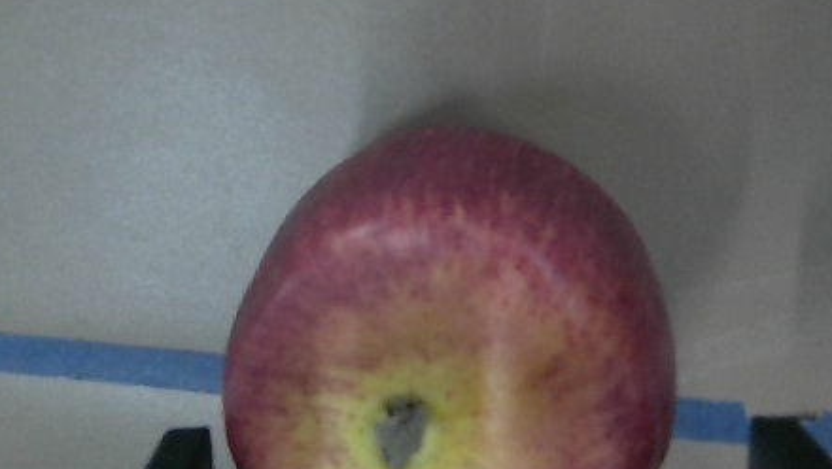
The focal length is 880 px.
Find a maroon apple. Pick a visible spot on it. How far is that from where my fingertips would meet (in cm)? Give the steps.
Where the fingertips would meet: at (475, 443), depth ≈ 16.0 cm
Maroon apple: at (450, 390), depth ≈ 12.1 cm
Forward = object depth − fingertip depth = 12.1 − 16.0 = -3.9 cm
Right of the fingertips ≈ -0.6 cm
Down from the fingertips ≈ -2.1 cm
Distance = √(forward² + right² + down²) = √((-3.9)² + (-0.6)² + (-2.1)²) = 4.5 cm
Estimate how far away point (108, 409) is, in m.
0.201
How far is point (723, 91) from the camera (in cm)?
17.2
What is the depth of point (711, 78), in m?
0.172
